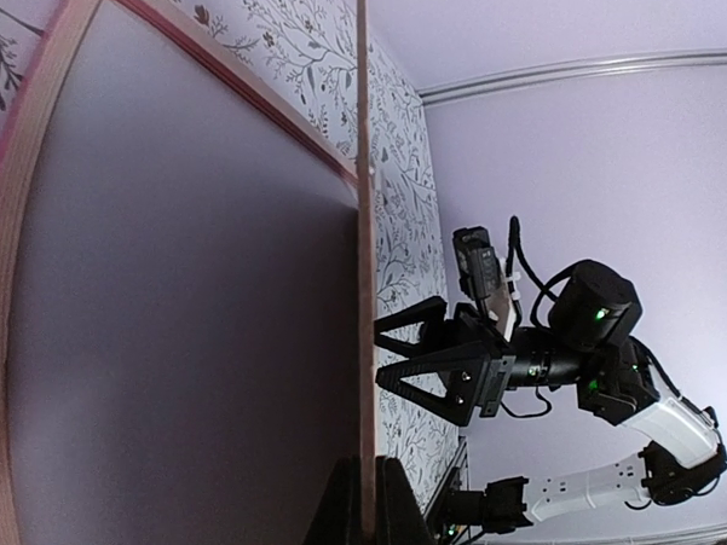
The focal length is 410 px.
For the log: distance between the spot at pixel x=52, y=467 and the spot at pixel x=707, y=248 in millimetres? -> approximately 942 millimeters
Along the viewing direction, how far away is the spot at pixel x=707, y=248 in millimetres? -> approximately 611 millimeters
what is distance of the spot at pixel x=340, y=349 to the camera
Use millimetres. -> approximately 358 millimeters
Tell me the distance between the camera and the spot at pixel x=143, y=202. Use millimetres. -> approximately 183 millimeters
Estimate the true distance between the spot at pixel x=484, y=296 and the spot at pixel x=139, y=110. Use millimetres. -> approximately 267 millimeters
